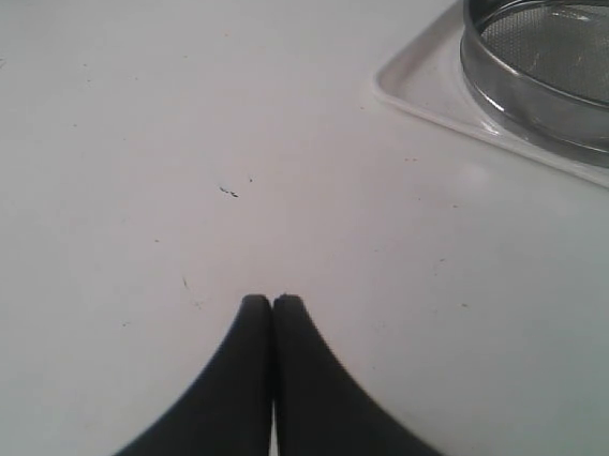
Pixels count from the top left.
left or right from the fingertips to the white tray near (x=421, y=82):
right
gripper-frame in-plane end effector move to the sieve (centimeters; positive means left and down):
[-21.7, -5.7]
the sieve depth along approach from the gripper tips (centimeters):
35.0
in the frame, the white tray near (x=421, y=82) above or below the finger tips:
above
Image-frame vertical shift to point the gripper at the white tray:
up
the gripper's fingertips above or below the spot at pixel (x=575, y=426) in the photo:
above
